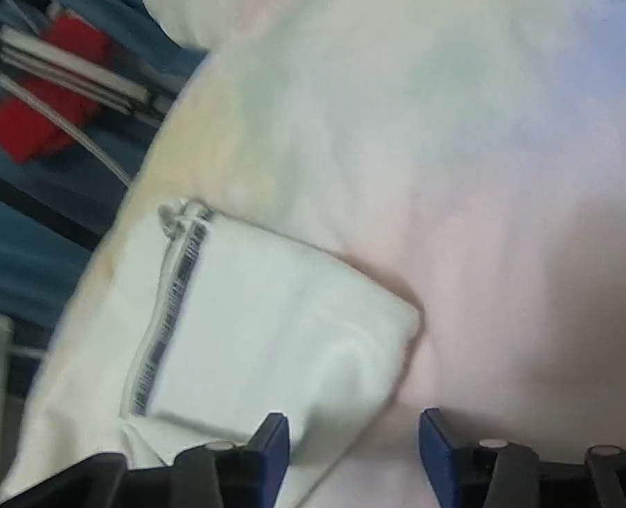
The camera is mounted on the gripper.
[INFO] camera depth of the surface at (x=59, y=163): 1374 millimetres.
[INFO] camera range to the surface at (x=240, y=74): 337 millimetres.
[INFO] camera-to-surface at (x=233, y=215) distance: 284 millimetres.
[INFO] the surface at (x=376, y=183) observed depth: 200 millimetres.
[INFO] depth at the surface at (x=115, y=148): 1355 millimetres.
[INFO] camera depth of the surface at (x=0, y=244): 1514 millimetres.
